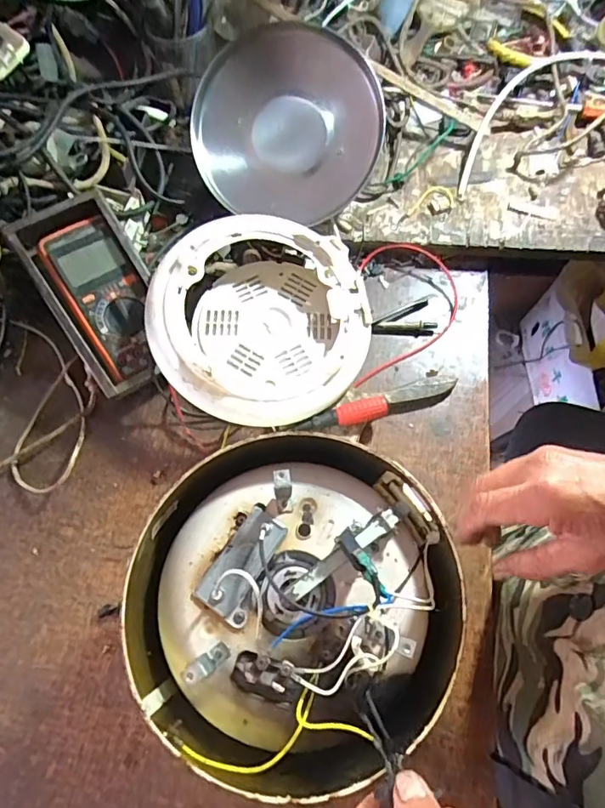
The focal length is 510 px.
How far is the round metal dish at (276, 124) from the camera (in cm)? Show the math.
Edge pixels: (307, 22), (307, 226)
Real span ≈ 23.8 cm
Span in pixels = 226 - 22 = 204 px
Depth = focal length * real span / span in pixels = 510 * 23.8 / 204 = 59.5 cm
